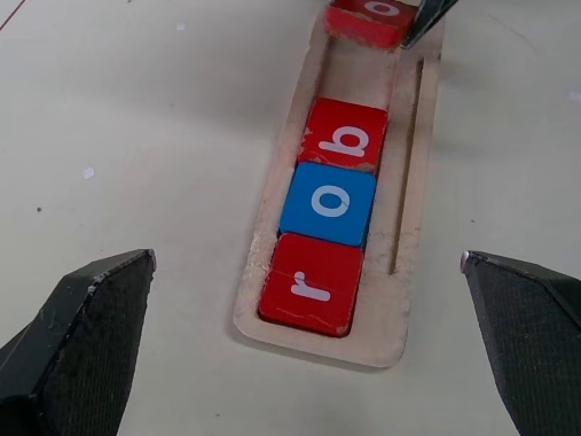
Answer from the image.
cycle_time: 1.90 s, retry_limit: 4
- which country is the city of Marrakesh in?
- Morocco
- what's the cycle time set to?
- 1.90 s
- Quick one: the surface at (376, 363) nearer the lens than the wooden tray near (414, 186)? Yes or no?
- Yes.
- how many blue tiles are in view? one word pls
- One
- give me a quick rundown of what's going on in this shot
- A long wooden tray with lettered tiles in it sits on a pale, slightly speckled surface. Most of the tiles are red and one is blue, all with white letters. Dark gripper fingers show at the left and right edges, and another dark object touches the red tile at the top.
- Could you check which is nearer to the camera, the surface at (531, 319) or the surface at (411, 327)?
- Closer: the surface at (531, 319)
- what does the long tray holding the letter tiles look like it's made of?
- Light-coloured wood
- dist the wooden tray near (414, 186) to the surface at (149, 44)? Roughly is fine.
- Best guess: 145 millimetres.
